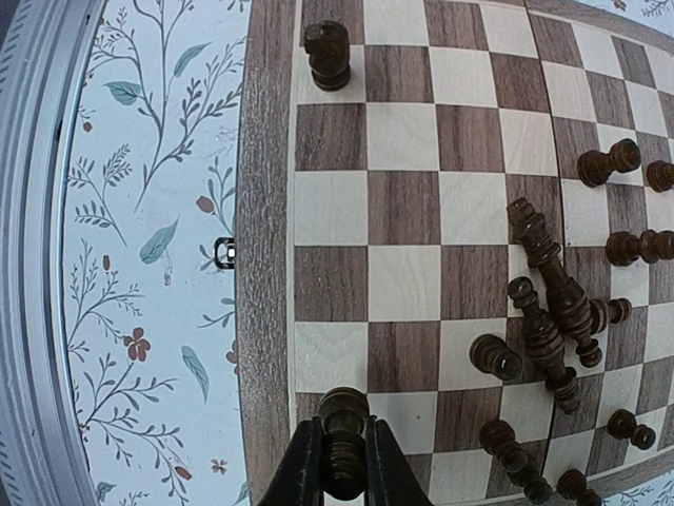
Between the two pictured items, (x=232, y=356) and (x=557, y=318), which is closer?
(x=557, y=318)

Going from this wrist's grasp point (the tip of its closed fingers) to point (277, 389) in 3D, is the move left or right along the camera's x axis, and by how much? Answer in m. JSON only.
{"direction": "left", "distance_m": 0.027}

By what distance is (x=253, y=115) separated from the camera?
0.482ft

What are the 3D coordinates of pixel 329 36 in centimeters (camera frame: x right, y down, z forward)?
(-0.3, -7.4, 10.9)

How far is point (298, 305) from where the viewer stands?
143mm

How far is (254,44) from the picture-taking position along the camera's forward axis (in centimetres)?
14.8

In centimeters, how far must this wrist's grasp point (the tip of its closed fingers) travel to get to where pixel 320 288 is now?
6.2

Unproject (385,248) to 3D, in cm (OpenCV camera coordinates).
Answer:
(1.9, -0.1, 14.2)

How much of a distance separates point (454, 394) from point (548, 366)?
0.136ft

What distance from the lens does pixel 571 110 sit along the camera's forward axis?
0.14 meters

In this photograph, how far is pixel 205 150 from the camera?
172 mm

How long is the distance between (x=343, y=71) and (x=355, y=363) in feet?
0.39

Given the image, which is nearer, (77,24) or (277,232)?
(277,232)

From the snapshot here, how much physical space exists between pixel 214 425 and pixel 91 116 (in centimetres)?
19.7

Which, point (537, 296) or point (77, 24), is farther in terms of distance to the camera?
point (77, 24)

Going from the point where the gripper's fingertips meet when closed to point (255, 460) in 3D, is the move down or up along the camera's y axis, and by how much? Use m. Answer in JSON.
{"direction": "down", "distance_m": 0.043}

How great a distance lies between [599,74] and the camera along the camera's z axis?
140mm

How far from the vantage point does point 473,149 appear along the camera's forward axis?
14.1 centimetres

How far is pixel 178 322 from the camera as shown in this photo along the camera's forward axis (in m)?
0.17

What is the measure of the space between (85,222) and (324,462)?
0.19 meters

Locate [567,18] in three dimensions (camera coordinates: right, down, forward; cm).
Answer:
(12.6, -12.8, 14.1)

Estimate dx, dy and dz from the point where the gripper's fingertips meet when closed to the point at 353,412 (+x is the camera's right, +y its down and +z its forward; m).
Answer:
(0.003, -0.005, 0.005)

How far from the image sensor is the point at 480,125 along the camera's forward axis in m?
0.14

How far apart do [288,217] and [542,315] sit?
11.0cm

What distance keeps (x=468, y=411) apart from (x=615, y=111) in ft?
0.55
